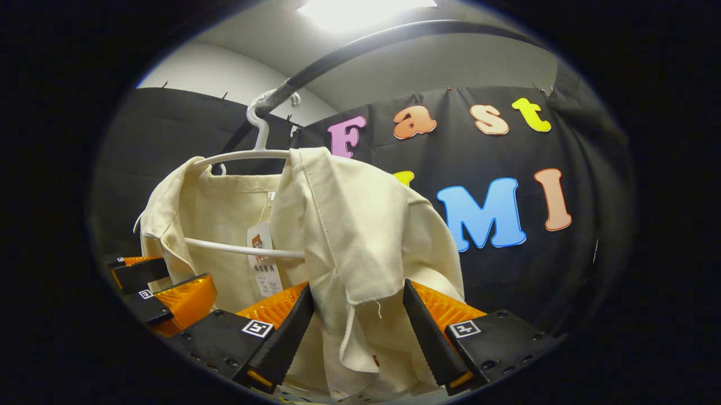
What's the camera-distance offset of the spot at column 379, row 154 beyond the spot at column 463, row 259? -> About 29.9 centimeters
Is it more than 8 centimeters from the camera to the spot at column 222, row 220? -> Yes
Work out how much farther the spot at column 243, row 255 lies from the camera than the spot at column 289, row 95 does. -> About 2.3 centimeters
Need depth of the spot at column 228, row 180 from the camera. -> About 15.6 centimeters
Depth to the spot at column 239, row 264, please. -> About 15.7 centimeters
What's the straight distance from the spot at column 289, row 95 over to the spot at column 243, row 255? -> About 20.1 centimeters
